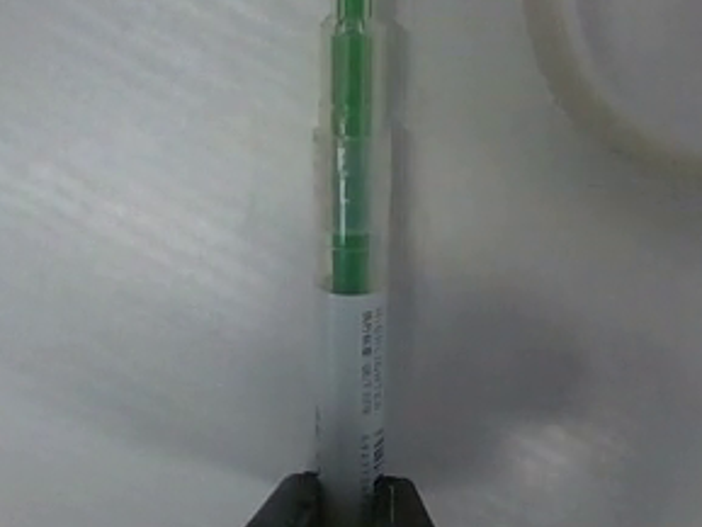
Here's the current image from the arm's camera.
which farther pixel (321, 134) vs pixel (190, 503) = pixel (190, 503)
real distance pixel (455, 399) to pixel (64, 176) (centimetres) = 6.5
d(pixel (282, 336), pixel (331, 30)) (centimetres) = 4.4
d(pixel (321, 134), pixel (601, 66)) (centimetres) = 3.7
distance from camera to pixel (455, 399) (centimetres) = 14.3
